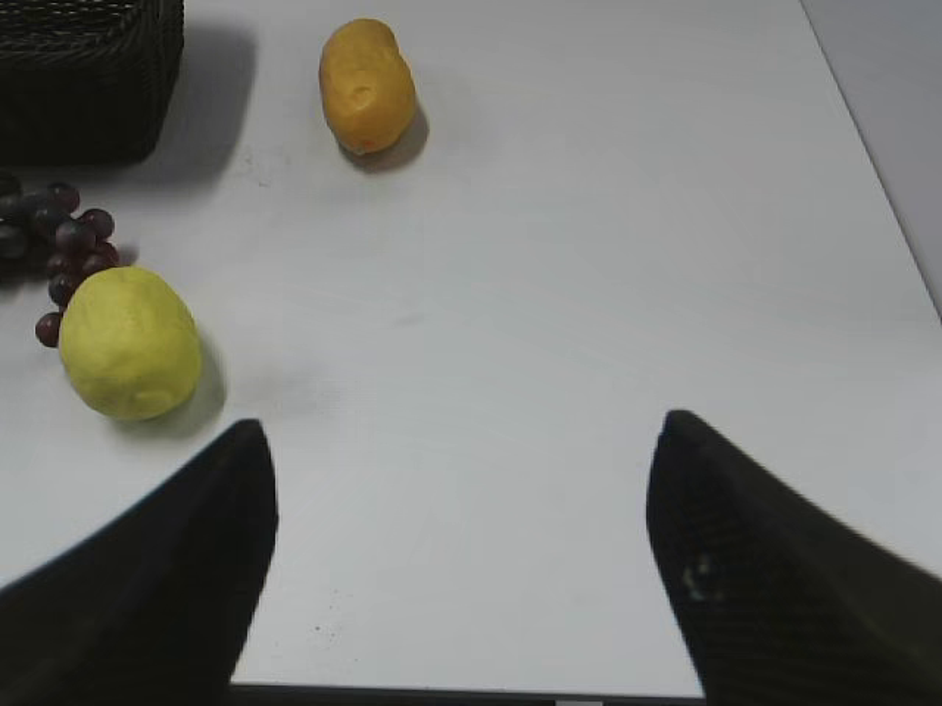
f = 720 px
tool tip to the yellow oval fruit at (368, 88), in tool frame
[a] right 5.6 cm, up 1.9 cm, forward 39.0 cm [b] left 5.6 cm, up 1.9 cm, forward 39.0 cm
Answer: [b]
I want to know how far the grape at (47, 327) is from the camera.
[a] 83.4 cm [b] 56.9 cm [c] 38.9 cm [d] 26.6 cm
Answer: [c]
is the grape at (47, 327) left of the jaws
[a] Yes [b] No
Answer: [a]
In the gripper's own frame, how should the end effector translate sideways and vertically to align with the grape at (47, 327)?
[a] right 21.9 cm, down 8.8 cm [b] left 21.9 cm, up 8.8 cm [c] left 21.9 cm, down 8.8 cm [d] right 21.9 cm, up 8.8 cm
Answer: [c]
